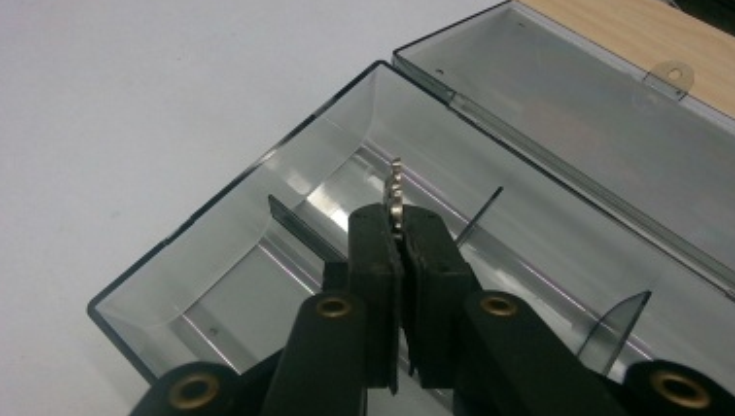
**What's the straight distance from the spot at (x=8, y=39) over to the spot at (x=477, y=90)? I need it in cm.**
23.2 cm.

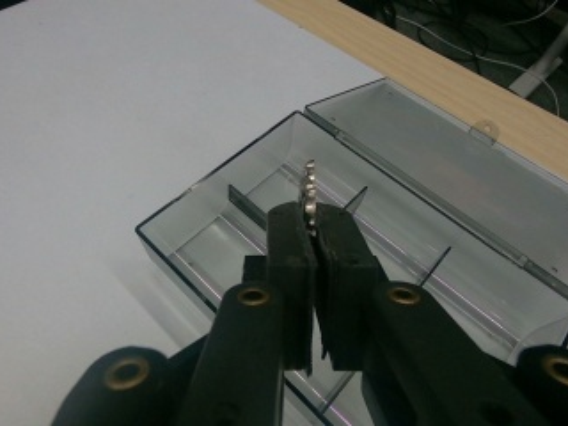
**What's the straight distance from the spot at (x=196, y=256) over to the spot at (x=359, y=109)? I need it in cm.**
17.7 cm.

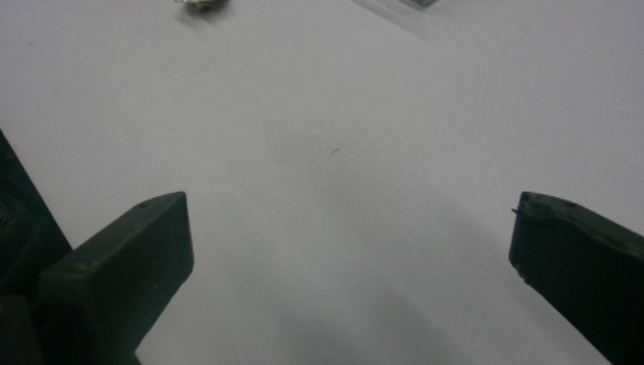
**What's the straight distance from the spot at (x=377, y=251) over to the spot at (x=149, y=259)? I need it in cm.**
9.3 cm.

